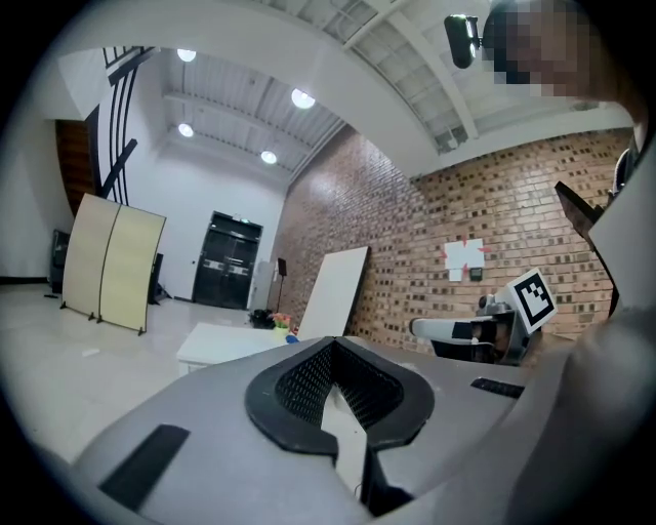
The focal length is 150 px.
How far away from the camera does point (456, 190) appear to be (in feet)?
3.556

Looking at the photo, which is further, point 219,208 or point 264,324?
point 219,208

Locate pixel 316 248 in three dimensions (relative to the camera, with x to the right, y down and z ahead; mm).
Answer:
(-292, -219, 2884)

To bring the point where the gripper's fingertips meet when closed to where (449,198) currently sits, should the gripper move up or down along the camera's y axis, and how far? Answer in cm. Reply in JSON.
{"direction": "up", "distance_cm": 60.6}

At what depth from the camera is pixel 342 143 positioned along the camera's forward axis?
314.6 centimetres

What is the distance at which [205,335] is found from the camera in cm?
78.7

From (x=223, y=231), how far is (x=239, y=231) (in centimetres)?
55.7

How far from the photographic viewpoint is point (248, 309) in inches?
205.15

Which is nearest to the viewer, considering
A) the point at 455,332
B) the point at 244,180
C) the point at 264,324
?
the point at 455,332

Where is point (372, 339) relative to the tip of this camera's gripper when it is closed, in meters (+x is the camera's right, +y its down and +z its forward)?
(0.411, 0.767, 1.359)

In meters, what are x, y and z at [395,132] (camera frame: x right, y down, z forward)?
(0.526, -1.063, 1.023)

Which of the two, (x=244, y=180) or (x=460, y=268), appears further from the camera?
(x=244, y=180)

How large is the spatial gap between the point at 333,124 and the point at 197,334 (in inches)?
219.91

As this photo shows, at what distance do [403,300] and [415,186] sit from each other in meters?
1.199

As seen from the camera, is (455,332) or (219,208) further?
(219,208)

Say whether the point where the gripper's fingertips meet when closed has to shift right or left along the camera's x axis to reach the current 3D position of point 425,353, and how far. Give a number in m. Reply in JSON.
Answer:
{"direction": "right", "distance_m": 0.747}

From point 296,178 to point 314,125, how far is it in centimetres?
213.8

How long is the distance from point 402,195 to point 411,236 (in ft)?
1.722

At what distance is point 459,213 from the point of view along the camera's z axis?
3.427ft

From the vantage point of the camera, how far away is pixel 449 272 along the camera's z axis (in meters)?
1.048

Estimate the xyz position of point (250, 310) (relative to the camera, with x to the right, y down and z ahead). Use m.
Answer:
(-2.673, 1.645, 4.643)

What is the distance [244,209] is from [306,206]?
3.058m

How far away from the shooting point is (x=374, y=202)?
1.913 metres

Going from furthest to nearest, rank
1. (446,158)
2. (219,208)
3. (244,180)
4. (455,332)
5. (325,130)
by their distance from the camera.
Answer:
1. (244,180)
2. (219,208)
3. (325,130)
4. (446,158)
5. (455,332)

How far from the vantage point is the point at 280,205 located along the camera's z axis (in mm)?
6160

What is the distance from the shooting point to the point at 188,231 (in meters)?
4.058

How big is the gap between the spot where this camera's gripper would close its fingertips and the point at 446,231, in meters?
1.426
